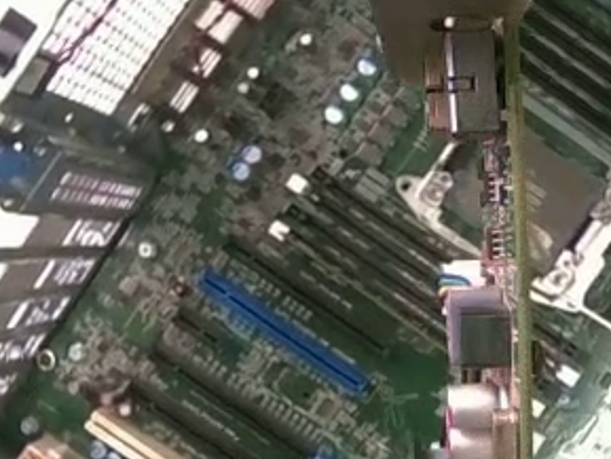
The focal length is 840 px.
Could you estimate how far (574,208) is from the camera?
0.37m

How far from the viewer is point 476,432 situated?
0.13 m

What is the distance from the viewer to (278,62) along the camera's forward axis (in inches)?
15.56

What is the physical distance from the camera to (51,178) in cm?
30.1

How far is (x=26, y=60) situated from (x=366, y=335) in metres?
0.20

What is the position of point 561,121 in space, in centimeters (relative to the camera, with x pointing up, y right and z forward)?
(5.0, 11.8, 37.5)

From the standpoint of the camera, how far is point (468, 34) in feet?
0.38

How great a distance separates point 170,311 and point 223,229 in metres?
0.05

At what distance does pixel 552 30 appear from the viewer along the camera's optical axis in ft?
1.23

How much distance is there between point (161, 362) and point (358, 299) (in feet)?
0.32

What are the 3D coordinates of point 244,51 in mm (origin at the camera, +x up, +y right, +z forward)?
(81, -27, 397)

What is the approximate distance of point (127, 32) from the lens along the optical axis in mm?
335

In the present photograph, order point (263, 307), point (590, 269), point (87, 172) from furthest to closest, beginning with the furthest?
point (263, 307) > point (590, 269) > point (87, 172)

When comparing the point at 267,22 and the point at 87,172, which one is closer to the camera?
the point at 87,172

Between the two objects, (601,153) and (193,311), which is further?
(193,311)

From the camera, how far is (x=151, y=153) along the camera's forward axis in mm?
397

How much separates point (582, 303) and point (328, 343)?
120mm

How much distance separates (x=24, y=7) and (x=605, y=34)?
0.25 m

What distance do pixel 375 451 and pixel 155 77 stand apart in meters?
0.20

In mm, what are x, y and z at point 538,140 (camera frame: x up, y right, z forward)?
(41, 107, 376)

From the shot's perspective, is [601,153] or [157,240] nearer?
[601,153]

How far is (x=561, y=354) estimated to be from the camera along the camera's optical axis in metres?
0.37

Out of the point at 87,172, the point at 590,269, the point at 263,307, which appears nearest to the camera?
the point at 87,172
